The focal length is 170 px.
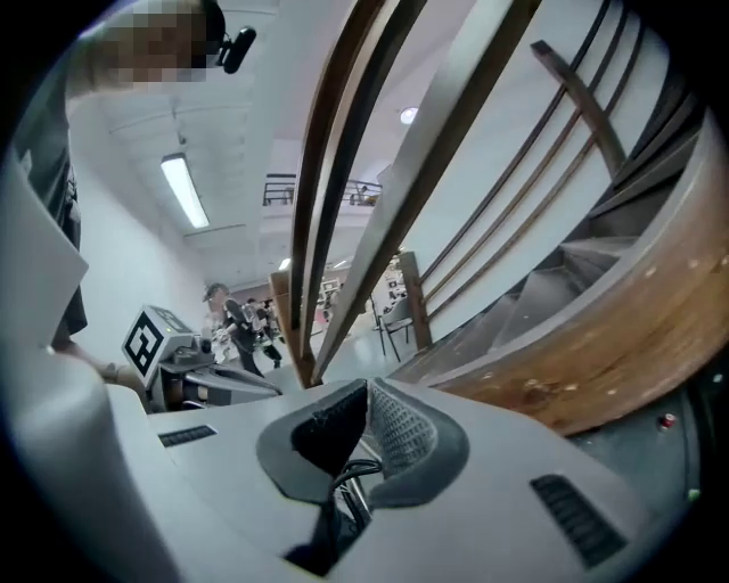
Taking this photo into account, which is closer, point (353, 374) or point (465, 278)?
point (465, 278)

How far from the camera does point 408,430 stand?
0.226 ft

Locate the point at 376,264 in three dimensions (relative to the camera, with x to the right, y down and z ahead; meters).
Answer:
(0.015, -0.053, 0.298)

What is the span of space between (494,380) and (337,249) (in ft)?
15.555

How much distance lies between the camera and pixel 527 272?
110.9cm

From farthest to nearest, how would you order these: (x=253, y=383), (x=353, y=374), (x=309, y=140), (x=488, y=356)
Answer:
(x=353, y=374)
(x=309, y=140)
(x=488, y=356)
(x=253, y=383)

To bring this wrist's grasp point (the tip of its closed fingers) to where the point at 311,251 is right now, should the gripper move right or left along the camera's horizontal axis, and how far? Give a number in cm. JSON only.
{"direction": "left", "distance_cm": 15.5}

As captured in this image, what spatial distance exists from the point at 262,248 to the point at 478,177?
4142 millimetres

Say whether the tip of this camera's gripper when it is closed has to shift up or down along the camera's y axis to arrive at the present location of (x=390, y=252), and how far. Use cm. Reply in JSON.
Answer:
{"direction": "up", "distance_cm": 12.5}

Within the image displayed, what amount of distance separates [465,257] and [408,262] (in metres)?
0.716

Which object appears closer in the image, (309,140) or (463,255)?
(309,140)

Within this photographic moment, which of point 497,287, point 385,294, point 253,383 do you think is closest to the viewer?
point 253,383

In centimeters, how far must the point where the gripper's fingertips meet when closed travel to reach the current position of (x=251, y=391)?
12.5

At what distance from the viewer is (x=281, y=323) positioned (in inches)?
45.52

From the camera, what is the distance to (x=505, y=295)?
117.8 centimetres

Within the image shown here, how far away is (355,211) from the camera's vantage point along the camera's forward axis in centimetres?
414.9

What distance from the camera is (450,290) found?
5.841ft

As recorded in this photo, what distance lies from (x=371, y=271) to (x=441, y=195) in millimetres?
1831

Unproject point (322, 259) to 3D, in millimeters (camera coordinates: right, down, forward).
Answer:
(-135, -107, 498)

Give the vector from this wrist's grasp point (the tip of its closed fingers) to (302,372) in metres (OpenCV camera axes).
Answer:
(-0.490, 0.540, 1.082)

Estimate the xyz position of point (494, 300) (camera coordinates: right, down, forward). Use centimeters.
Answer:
(117.6, 4.8, 138.1)

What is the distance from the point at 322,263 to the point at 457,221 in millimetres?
1607

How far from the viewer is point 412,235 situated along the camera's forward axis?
2063mm

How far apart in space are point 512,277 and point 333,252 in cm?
419.1

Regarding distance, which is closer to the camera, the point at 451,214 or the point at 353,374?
the point at 451,214

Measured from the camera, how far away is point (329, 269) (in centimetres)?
476.2

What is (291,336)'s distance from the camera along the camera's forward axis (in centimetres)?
117.2
